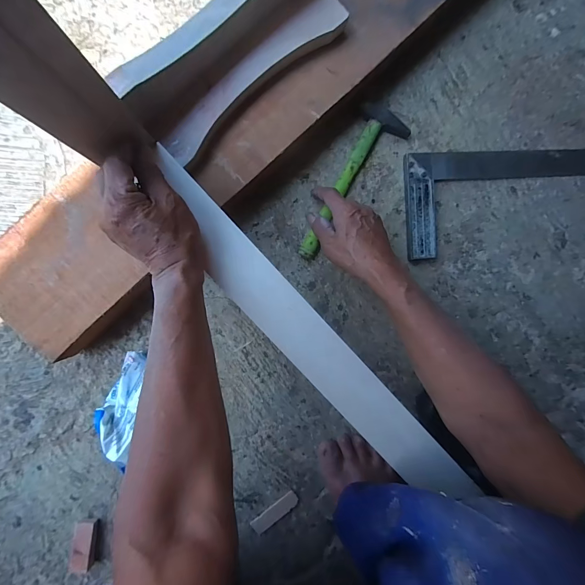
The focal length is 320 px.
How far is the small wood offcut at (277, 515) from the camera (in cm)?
48.9
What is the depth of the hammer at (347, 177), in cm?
46.4
